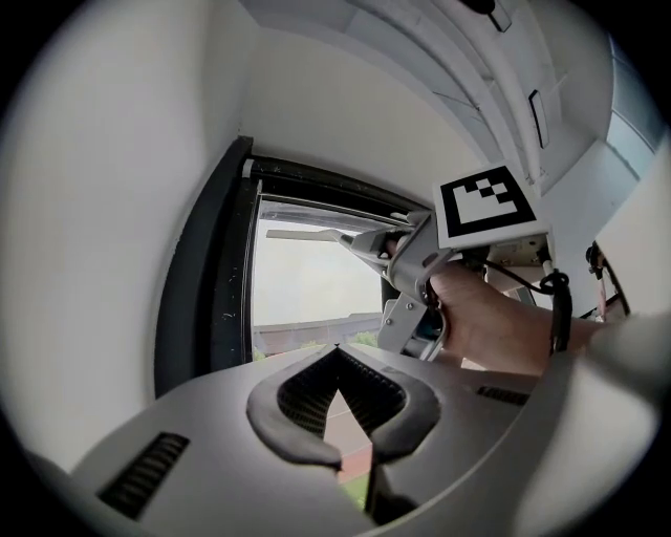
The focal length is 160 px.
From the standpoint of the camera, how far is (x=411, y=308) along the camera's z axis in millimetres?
112

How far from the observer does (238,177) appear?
231 mm

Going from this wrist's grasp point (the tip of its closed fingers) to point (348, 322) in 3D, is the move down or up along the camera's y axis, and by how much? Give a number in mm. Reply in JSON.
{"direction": "down", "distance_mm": 68}

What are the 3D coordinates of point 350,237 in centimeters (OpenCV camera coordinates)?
(2.3, -4.7, 24.5)

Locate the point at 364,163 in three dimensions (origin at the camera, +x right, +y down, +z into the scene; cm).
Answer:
(8.2, -30.8, 41.3)

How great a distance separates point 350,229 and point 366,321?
26.4 cm

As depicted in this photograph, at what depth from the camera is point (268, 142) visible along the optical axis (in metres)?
0.313

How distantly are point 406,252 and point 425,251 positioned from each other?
0.53 inches

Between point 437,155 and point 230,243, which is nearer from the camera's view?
point 230,243

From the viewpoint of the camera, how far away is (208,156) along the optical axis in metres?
0.165

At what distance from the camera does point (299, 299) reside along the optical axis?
0.311 meters

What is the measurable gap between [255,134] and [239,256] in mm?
331

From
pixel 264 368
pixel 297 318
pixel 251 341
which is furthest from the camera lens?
pixel 297 318

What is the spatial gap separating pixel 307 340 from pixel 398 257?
25.0 cm

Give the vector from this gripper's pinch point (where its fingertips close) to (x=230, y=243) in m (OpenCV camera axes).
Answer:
(-0.146, -0.084, 0.072)

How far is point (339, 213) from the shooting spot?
18.10 inches

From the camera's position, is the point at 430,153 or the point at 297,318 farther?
the point at 430,153

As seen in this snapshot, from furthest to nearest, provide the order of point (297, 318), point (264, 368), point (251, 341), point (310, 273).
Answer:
1. point (310, 273)
2. point (297, 318)
3. point (251, 341)
4. point (264, 368)

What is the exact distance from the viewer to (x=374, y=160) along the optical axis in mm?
410

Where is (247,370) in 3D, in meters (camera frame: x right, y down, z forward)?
(-0.045, 0.052, 0.066)

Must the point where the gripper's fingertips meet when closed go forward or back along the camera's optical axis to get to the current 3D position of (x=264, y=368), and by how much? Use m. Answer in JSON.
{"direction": "back", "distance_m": 0.040}

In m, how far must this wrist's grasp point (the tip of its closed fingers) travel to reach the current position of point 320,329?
0.212

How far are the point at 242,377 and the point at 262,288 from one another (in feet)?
0.794

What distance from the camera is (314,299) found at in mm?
326

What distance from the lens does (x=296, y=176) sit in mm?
291

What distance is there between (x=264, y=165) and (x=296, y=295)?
268mm

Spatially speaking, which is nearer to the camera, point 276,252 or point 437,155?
point 276,252
